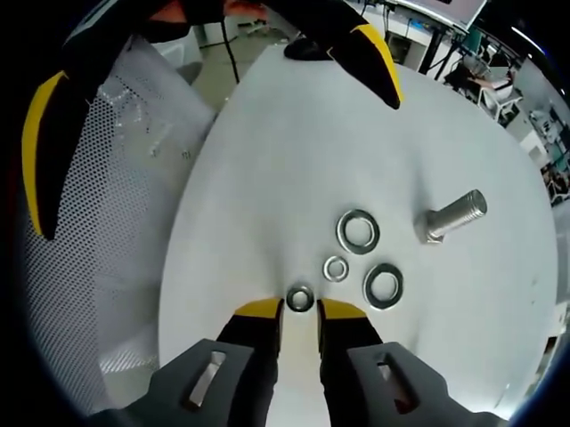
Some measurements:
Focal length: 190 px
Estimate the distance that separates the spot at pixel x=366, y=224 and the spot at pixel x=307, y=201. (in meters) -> Straight line: 0.050 m.
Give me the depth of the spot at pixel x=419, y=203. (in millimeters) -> Roughly 147 mm.
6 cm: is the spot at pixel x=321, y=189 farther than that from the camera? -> Yep
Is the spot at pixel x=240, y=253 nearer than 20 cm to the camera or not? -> Yep
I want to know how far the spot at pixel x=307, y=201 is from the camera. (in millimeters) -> Looks like 148 mm.
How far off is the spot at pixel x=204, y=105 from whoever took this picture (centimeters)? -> It's roughly 17.1 cm from the lens.
